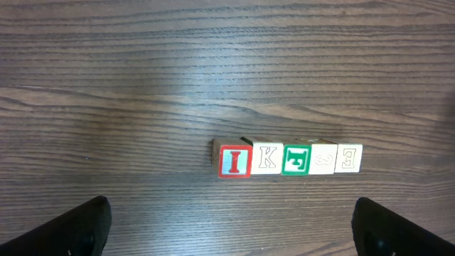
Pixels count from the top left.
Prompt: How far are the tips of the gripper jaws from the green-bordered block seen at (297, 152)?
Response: 13.9 centimeters.

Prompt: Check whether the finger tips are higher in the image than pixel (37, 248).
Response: Yes.

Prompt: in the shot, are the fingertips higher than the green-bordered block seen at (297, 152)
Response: No.

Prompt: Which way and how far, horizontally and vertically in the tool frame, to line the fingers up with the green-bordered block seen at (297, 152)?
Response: 6.6 centimeters to the right and 4.4 centimeters down.

